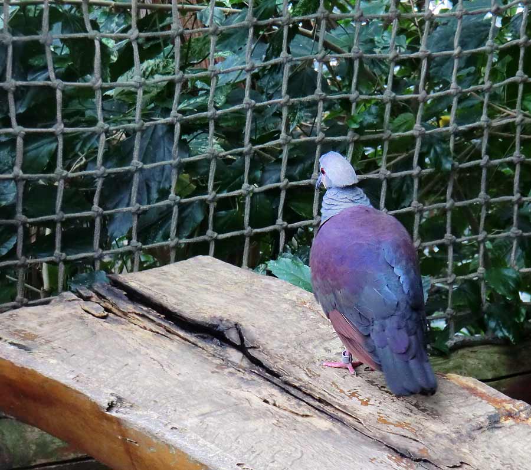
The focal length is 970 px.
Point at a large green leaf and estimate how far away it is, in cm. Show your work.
Position in the image: (147, 178)
Edges: (108, 233), (169, 126)
Size in pixels = sqrt((169 - 108)^2 + (233 - 126)^2) = 123 px
Physical size ≈ 18.0 cm
Distance from the camera = focal length * physical size / size in pixels = 970 * 18.0 / 123 = 142.0 cm
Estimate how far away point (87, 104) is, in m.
1.44
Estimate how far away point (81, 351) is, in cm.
109.5
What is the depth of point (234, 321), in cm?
117.6
